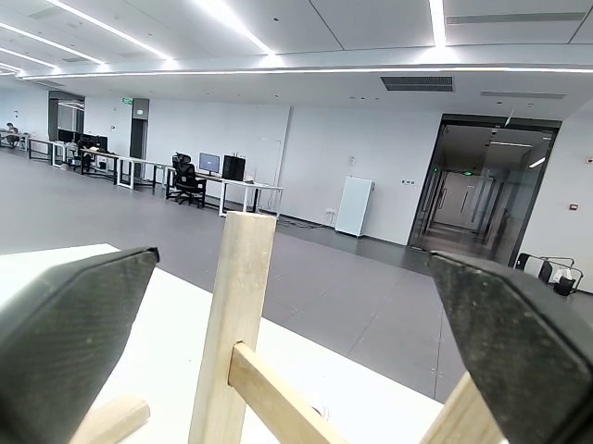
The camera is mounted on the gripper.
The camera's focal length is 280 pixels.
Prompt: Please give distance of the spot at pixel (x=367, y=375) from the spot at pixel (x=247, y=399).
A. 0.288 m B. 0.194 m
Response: A

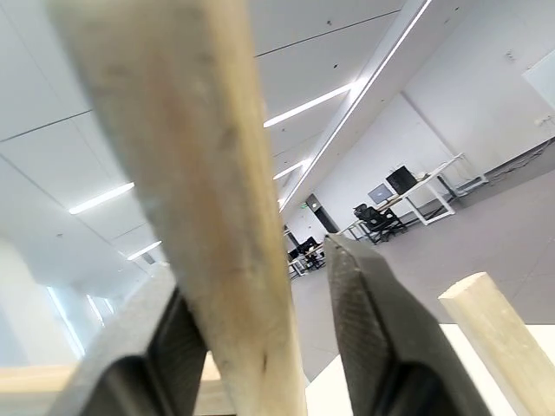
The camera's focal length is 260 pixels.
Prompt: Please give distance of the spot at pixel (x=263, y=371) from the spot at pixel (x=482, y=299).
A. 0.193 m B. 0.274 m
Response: A

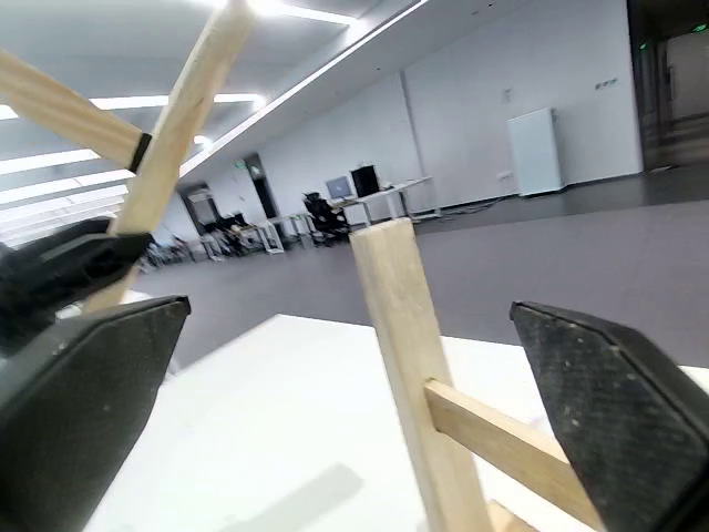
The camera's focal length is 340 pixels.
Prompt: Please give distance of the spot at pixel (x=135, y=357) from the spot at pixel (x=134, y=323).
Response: 0.007 m

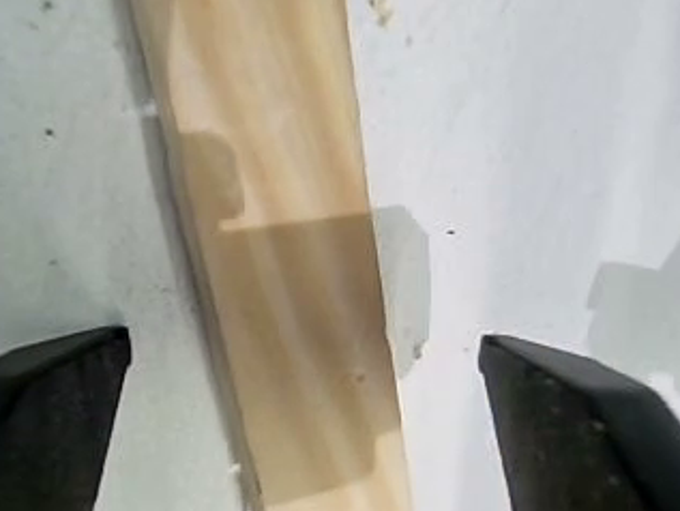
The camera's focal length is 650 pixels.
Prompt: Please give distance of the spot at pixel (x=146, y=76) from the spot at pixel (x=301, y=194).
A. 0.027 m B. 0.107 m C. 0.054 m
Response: A

